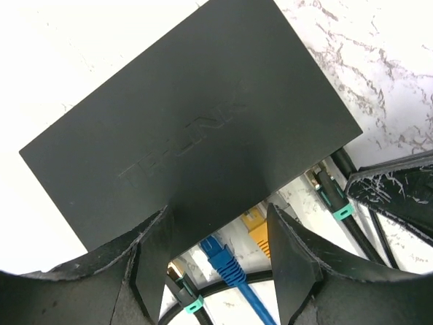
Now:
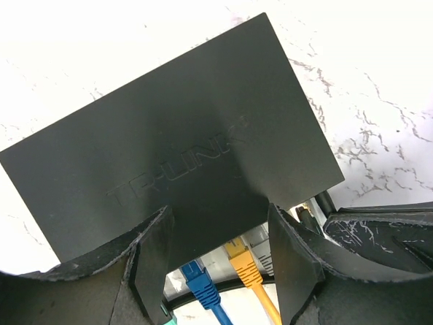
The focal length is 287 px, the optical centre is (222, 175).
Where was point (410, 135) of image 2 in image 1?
out of view
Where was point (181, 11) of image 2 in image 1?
out of view
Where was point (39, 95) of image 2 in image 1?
[97, 76]
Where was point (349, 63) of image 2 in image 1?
[417, 43]
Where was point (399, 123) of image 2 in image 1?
out of view
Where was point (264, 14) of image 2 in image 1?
out of view
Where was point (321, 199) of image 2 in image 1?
moved
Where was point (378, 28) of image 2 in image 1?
out of view
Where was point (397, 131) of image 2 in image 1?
out of view
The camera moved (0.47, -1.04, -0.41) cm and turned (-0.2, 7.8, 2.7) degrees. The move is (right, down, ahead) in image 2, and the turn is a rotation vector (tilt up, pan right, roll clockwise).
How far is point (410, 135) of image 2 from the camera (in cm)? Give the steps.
Same point in image 1: out of view, so can't triangulate
Depth by eye ≈ 18.2 cm
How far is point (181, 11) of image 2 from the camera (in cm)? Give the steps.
Same point in image 1: out of view, so can't triangulate
Depth by eye ≈ 16.9 cm
